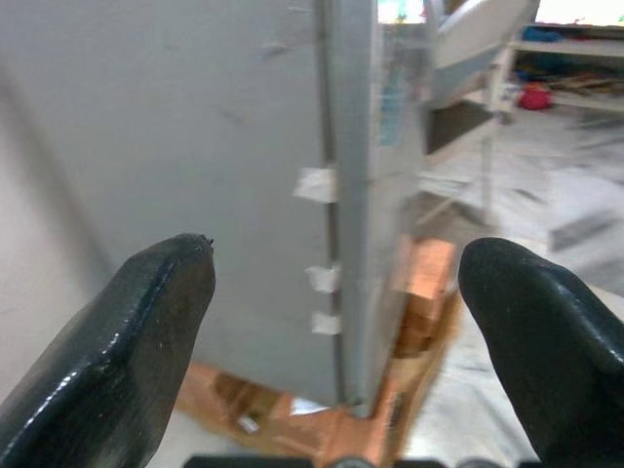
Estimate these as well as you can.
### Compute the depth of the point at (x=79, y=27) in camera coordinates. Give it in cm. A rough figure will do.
37 centimetres

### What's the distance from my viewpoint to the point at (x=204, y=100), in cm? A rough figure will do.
36 centimetres

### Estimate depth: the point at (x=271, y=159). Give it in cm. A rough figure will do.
37 centimetres

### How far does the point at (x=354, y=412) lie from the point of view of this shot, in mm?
627 millimetres

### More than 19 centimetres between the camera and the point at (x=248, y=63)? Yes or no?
Yes

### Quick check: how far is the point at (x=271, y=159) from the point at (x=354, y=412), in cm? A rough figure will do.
45 centimetres

